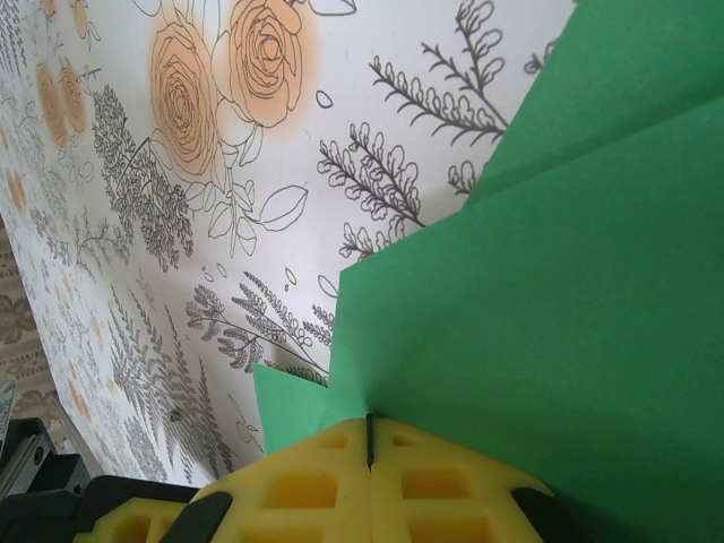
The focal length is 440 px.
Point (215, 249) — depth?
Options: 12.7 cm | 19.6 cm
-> 12.7 cm
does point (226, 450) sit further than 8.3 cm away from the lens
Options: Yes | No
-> Yes
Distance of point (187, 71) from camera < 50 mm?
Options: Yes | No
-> No
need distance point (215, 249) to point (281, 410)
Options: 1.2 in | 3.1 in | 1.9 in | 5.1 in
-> 1.9 in
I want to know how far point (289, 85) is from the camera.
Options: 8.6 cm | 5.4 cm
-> 8.6 cm
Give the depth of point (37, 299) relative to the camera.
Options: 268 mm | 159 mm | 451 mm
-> 451 mm
